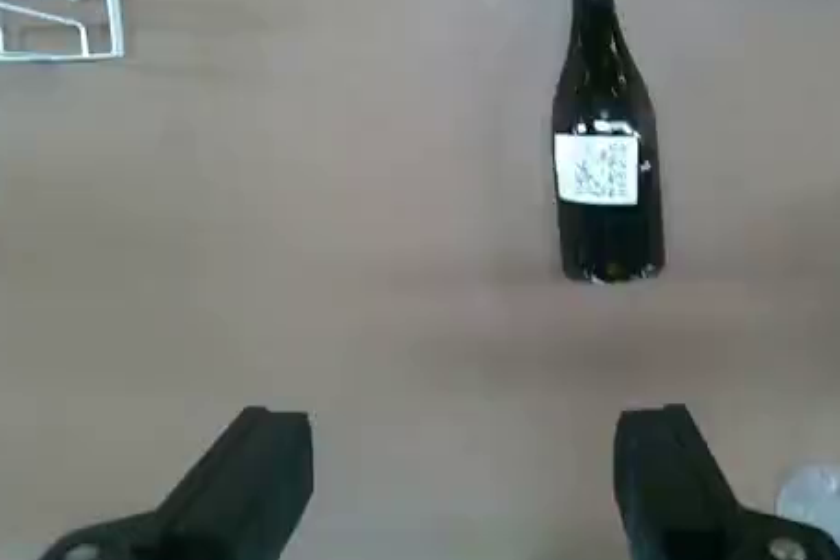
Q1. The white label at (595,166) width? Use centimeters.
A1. 6.3 cm

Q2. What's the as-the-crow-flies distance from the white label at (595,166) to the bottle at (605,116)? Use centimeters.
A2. 3.9 cm

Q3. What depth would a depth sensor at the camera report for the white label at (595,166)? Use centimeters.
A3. 54.3 cm

